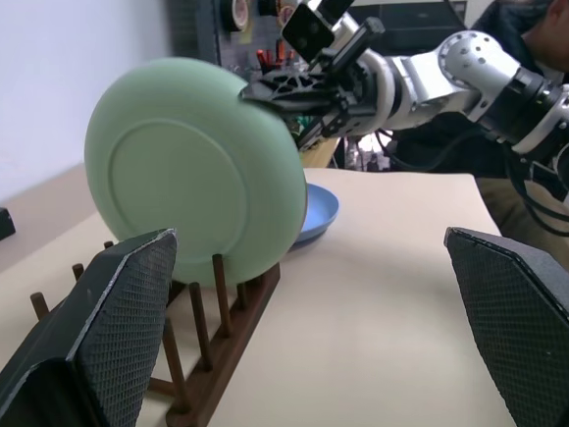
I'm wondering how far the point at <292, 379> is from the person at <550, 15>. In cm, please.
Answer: 101.9cm
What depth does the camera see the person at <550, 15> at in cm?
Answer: 88.4cm
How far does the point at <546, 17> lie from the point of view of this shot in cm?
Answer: 89.1cm
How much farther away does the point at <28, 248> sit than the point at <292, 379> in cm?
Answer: 20.5cm
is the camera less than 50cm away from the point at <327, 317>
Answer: yes
